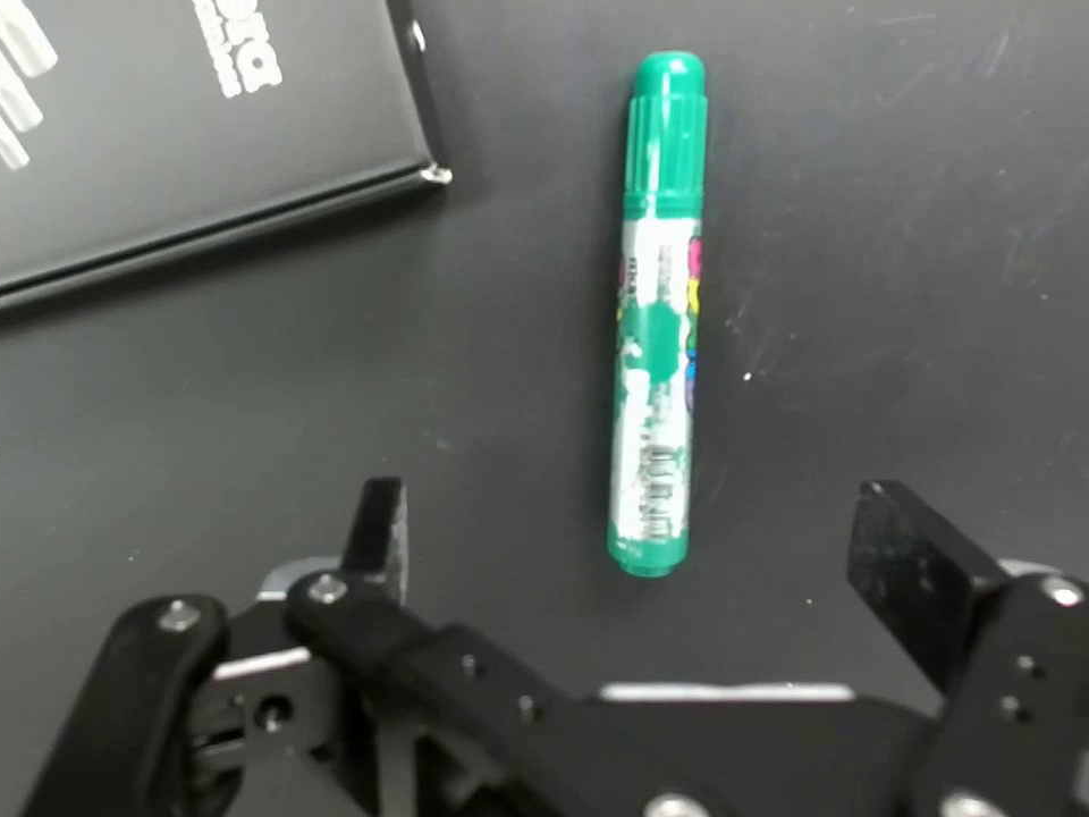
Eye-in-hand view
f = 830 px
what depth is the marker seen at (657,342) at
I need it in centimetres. About 18.7 centimetres.
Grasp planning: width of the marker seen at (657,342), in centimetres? 1.8 centimetres or so.
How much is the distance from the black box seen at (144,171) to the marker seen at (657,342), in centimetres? About 11.3 centimetres apart.
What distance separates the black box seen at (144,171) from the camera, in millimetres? Maybe 166 millimetres.
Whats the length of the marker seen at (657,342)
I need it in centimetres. I'd guess 11.9 centimetres.
